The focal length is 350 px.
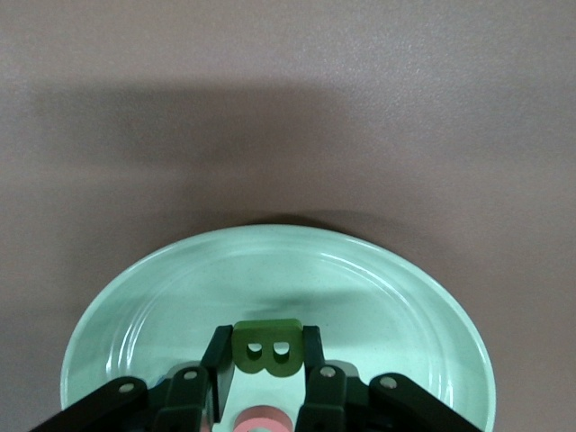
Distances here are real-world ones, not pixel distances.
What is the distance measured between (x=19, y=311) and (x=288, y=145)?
0.520ft

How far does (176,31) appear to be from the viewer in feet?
0.428

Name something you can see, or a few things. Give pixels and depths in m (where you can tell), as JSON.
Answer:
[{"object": "mint plate", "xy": [378, 280], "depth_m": 0.154}, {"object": "red letter", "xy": [266, 420]}]

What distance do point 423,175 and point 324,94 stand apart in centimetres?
5.3

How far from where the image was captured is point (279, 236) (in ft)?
0.459

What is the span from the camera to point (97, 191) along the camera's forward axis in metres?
0.152

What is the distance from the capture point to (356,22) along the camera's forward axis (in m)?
0.128

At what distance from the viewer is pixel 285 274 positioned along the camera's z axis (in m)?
0.158

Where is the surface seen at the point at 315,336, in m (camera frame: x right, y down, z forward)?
(0.011, 0.049, 0.145)

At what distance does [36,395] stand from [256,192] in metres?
0.170

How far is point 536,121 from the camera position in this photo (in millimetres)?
137

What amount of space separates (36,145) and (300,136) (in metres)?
0.112

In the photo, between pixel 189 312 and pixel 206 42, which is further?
pixel 189 312

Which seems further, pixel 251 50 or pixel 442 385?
pixel 442 385

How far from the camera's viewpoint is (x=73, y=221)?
15.7cm

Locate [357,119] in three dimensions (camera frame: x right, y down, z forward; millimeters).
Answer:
(27, -39, 140)

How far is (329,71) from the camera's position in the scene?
0.134 m
